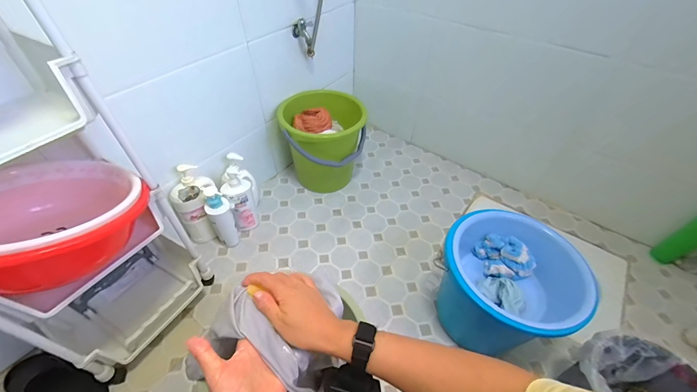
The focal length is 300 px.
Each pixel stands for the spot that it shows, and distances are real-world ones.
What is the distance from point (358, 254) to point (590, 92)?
93.8 centimetres

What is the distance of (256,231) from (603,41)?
1.163 m

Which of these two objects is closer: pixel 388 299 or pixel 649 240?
pixel 388 299

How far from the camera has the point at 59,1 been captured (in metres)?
0.656

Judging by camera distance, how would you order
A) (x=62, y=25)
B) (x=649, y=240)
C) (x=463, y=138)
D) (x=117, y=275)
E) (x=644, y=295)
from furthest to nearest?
(x=463, y=138) > (x=649, y=240) > (x=644, y=295) > (x=117, y=275) > (x=62, y=25)

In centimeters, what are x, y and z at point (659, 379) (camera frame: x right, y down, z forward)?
(67.0, 39.6, 64.5)

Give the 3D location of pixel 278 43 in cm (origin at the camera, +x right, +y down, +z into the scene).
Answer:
(-23.9, -52.0, 102.0)

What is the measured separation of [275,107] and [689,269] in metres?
1.569

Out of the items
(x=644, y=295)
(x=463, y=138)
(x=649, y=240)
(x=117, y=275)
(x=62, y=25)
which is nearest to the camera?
(x=62, y=25)

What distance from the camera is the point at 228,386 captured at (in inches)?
12.79

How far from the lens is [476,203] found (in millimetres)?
1219

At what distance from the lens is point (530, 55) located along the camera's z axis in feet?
3.449

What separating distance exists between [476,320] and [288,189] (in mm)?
830

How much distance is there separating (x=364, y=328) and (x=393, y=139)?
1214 millimetres

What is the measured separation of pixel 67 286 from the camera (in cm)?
56.4

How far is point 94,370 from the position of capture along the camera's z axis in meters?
0.697

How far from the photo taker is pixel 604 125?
1.074m

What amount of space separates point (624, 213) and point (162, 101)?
5.489 feet

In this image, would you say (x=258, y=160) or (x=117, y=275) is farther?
(x=258, y=160)

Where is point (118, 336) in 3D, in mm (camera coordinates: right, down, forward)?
(-600, 366, 782)

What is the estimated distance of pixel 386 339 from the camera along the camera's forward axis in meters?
0.369

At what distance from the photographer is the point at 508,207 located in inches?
49.17

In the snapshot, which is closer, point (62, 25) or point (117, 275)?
point (62, 25)
